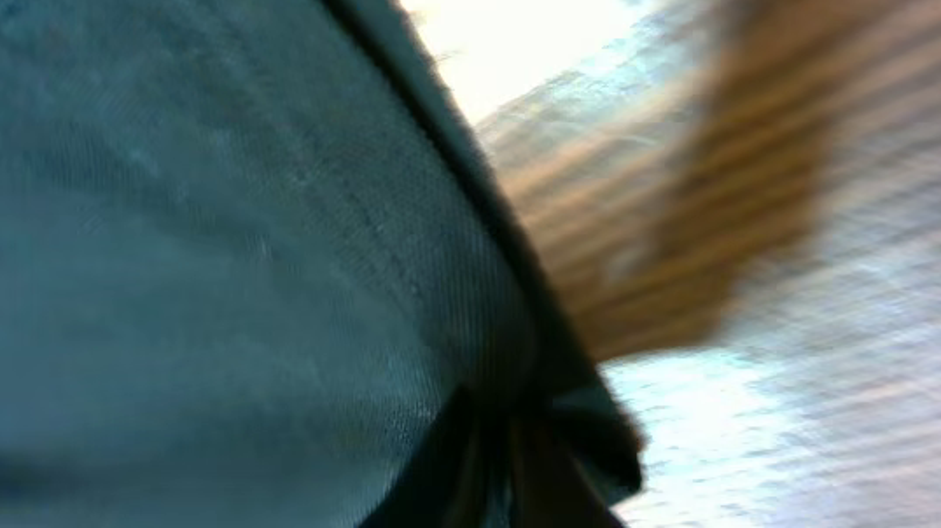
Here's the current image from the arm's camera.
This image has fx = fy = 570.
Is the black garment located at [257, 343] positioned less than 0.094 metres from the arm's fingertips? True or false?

true

